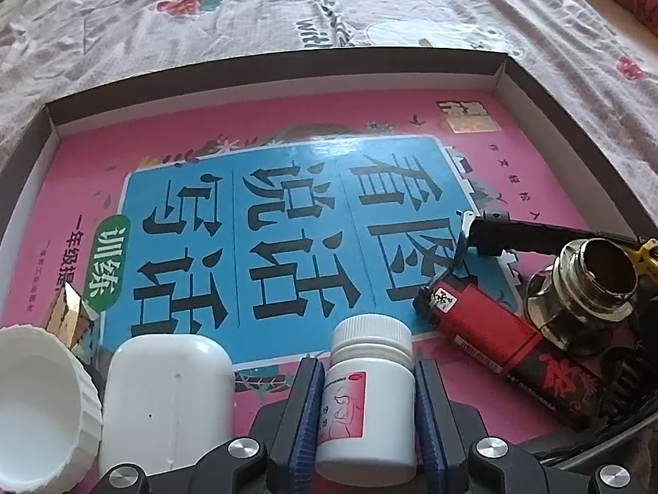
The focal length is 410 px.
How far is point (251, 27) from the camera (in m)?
0.30
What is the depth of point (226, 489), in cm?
6.5
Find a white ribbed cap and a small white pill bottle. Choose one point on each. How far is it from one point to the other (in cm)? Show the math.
White ribbed cap: at (366, 336), depth ≈ 11.5 cm
Small white pill bottle: at (366, 433), depth ≈ 9.4 cm
Offset across the image ≈ 2.1 cm
Depth offset = 11.5 - 9.4 = 2.1 cm
Straight-line distance = sqrt(offset across the image^2 + depth offset^2) = sqrt(2.1^2 + 2.1^2) = 3.0 cm
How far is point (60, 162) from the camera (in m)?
0.18
